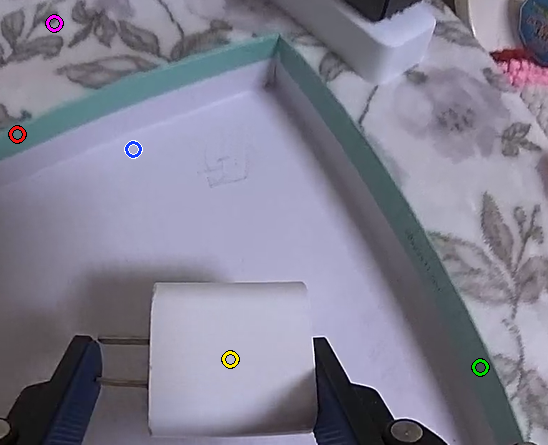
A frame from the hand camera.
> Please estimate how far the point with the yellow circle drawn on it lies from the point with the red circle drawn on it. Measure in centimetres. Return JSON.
{"value_cm": 12.7}
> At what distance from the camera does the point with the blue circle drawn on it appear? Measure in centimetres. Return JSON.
{"value_cm": 18.2}
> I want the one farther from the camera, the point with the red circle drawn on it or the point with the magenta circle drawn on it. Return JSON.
{"value": "point with the magenta circle drawn on it"}
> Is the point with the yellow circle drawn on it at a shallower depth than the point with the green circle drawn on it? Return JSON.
{"value": true}
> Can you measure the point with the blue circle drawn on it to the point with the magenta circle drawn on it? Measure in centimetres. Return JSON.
{"value_cm": 11.5}
